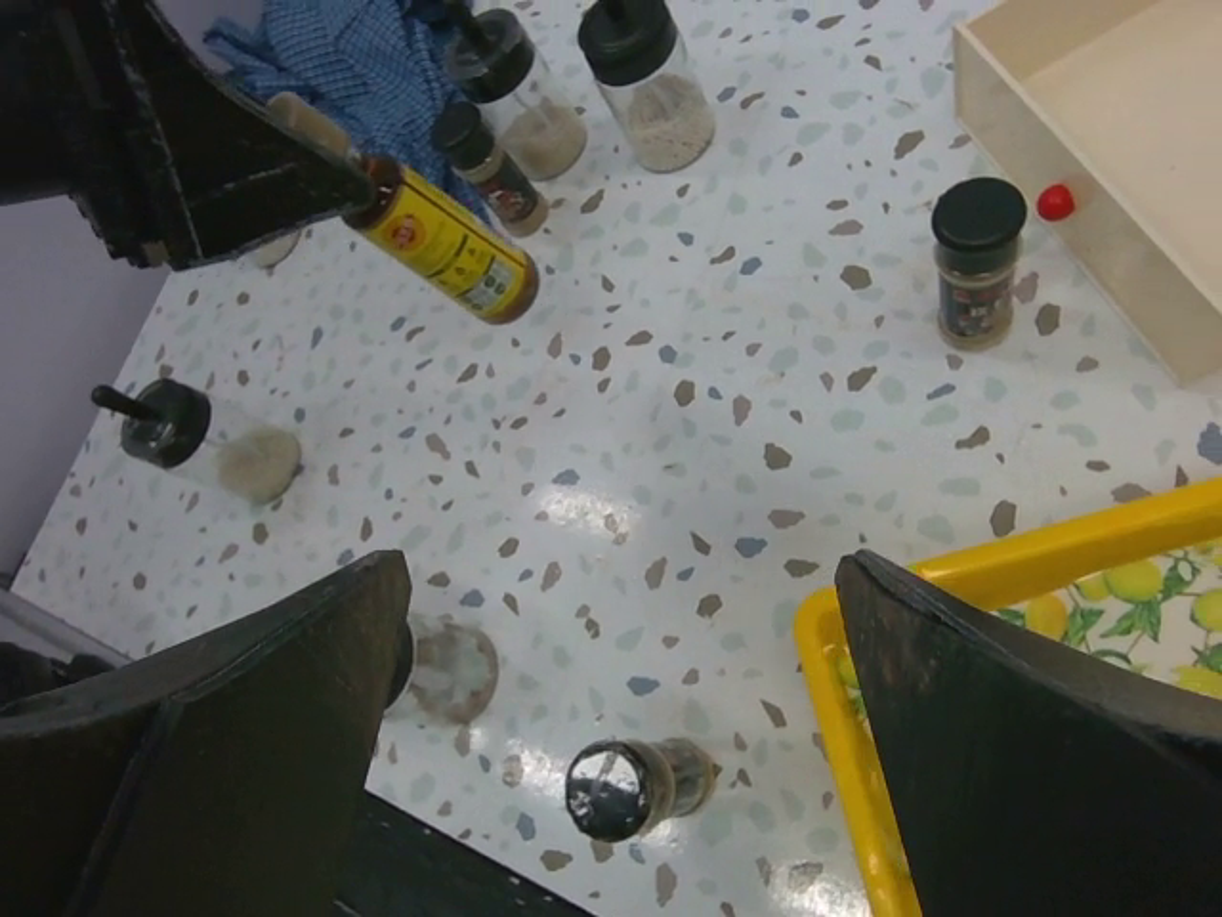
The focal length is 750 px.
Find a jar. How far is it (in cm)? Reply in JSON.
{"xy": [631, 39], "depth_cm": 46.4}
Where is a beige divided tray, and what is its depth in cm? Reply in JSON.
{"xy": [1093, 96], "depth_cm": 44.7}
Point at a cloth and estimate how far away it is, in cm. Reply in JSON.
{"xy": [363, 58], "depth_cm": 63.2}
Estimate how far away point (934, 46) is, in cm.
50.7
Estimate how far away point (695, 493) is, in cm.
46.7
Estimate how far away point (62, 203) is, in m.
0.703
